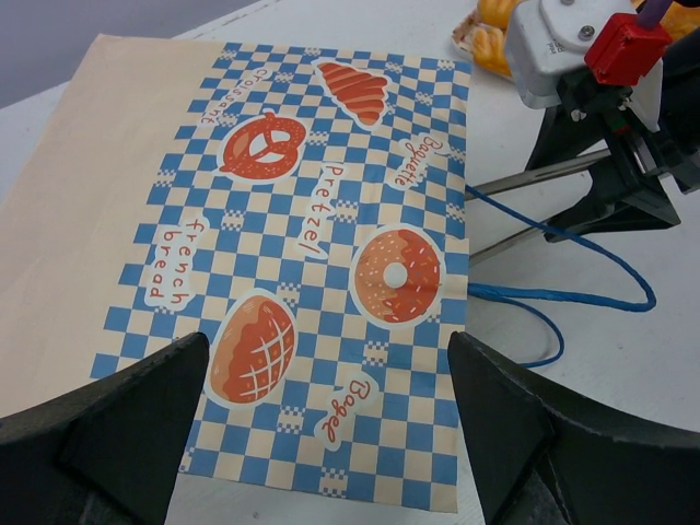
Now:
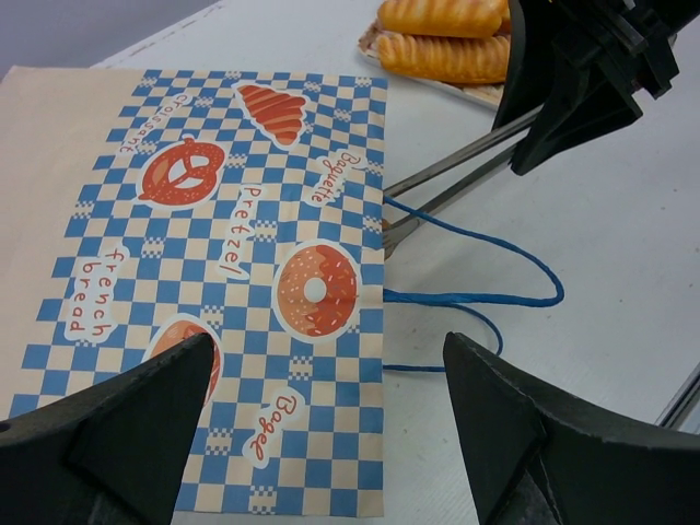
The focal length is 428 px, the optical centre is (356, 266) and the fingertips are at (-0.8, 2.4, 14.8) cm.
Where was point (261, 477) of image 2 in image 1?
[333, 459]
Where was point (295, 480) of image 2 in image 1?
[367, 466]
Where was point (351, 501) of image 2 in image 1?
[424, 494]
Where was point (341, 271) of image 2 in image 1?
[424, 258]
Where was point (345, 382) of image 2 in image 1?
[421, 371]
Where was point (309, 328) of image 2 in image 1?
[387, 314]
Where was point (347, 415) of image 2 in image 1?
[421, 405]
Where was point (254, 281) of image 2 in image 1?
[332, 262]
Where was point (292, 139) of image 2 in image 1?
[374, 119]
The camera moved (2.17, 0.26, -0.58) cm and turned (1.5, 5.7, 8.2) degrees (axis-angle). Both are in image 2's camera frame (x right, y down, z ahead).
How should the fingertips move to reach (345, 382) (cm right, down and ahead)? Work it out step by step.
Match in image 1: (421, 371)
Lens distortion: small
Corrected for the turn = (421, 371) rotated by (-1.5, -5.7, -8.2) degrees = (393, 374)
Parallax in x = 393 − 345 = 48 px
Pixels from centre = 393 − 356 = 37 px
Depth = (focal length × move right − pixels from centre × move ahead) ÷ parallax = (428 × 2.17 − 37 × (-0.58)) ÷ 48 = (928.76 − (-21.46)) ÷ 48 = 950.22 ÷ 48 = 19.8 cm
Right of the camera = (x − centre x) × depth ÷ focal length = (345 − 356) × 19.8 ÷ 428 = -0.5 cm
Down from the camera = (y − centre y) × depth ÷ focal length = (382 − 266) × 19.8 ÷ 428 = 5.4 cm
Offset = (right, down, depth) − fingertips = (-0.5, 5.4, 19.8) − (-0.8, 2.4, 14.8) = (0.3, 3.0, 5.0) cm
Between the fingers? no
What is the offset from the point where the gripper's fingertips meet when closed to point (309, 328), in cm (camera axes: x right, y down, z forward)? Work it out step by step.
Match in image 1: (387, 314)
Lens distortion: small
Corrected for the turn = (387, 314) rotated by (-1.5, -5.7, -8.2) degrees = (352, 323)
Parallax in x = 352 − 309 = 43 px
Pixels from centre = 352 − 356 = -4 px
Depth = (focal length × move right − pixels from centre × move ahead) ÷ parallax = (428 × 2.17 − (-4) × (-0.58)) ÷ 43 = (928.76 − 2.32) ÷ 43 = 926.44 ÷ 43 = 21.5 cm
Right of the camera = (x − centre x) × depth ÷ focal length = (309 − 356) × 21.5 ÷ 428 = -2.4 cm
Down from the camera = (y − centre y) × depth ÷ focal length = (328 − 266) × 21.5 ÷ 428 = 3.1 cm
Offset = (right, down, depth) − fingertips = (-2.4, 3.1, 21.5) − (-0.8, 2.4, 14.8) = (-1.6, 0.7, 6.7) cm
Between the fingers? no
